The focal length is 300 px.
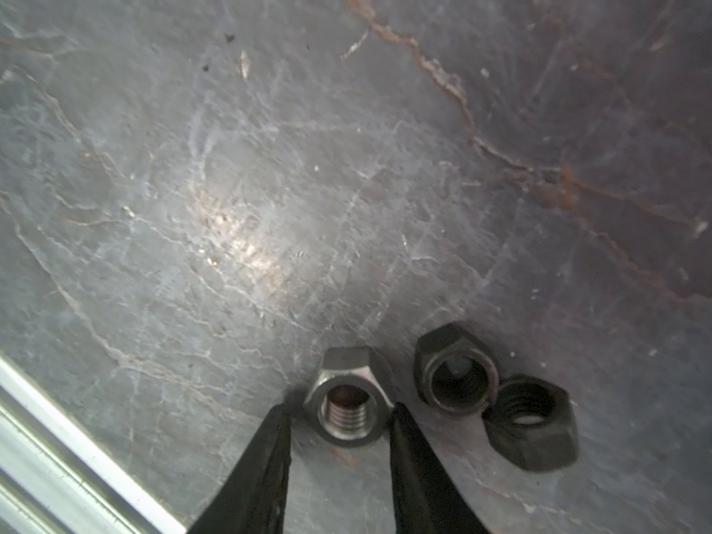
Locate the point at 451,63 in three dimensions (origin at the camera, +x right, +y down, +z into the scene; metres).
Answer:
(0.024, -0.049, 0.077)

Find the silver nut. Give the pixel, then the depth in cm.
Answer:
(336, 365), 8.7 cm

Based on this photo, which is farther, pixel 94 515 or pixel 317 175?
pixel 94 515

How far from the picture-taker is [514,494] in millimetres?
105

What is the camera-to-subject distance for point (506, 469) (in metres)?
0.10

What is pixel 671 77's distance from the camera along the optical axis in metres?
0.08

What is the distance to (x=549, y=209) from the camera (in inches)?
3.32

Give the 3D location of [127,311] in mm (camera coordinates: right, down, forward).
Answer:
(-75, 13, 94)

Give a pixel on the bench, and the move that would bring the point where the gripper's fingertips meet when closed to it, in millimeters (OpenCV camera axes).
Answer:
(244,185), offset (-26, -69, -11)

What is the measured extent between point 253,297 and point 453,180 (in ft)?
0.22

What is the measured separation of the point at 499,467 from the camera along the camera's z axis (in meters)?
0.10

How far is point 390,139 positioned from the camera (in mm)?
81

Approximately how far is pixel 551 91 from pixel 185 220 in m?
0.11

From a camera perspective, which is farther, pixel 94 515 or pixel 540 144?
pixel 94 515

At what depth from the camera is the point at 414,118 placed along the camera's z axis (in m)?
0.08

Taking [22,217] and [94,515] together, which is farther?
[94,515]

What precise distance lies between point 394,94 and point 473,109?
0.069 ft

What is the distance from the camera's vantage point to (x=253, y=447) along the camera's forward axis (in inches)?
2.97

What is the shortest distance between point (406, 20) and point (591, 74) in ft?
0.16
